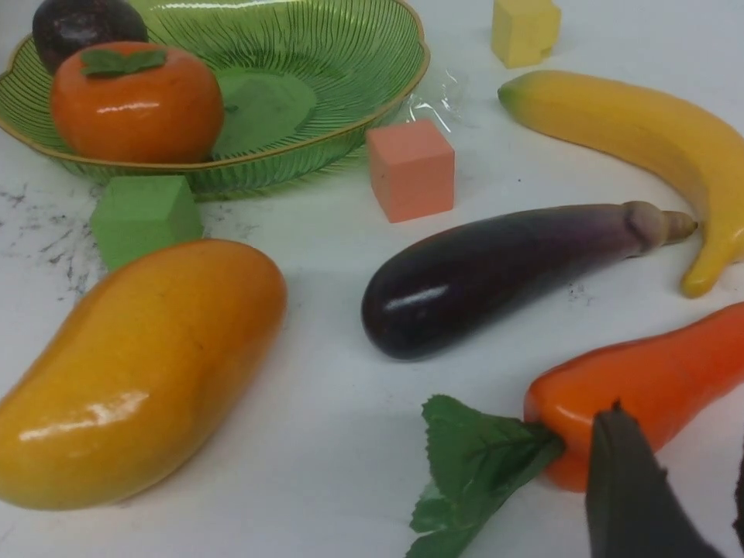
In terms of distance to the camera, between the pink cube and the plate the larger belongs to the plate.
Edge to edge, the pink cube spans 1.8 inches.
